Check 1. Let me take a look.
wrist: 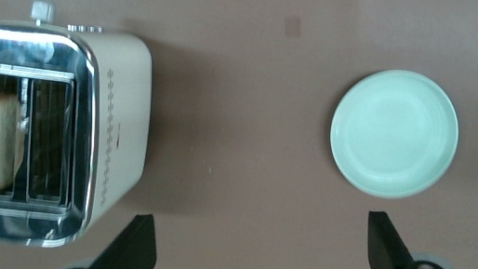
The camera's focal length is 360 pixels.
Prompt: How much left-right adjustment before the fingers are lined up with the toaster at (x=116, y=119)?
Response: Just about 7.9 inches left.

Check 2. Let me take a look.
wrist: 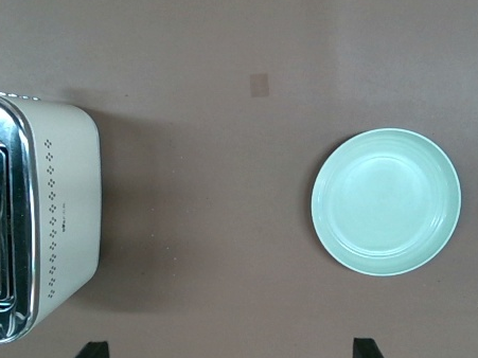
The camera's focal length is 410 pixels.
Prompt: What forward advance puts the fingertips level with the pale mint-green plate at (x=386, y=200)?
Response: Roughly 15.7 inches ahead of the tips.

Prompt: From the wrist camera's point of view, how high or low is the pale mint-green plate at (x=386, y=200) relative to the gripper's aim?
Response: Moving 0.7 inches up aligns it.

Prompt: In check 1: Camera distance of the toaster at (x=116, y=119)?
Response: 17.4 inches.

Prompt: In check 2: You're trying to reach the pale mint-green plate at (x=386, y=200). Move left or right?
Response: My answer: right.

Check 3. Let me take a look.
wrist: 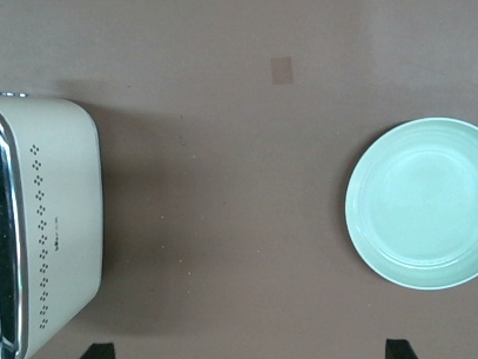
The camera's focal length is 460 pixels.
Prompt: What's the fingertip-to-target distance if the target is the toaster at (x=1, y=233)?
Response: The toaster at (x=1, y=233) is 11.5 inches away.

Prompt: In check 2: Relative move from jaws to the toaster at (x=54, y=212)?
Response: 7.9 inches left, 0.8 inches up and 10.2 inches forward in the gripper frame.

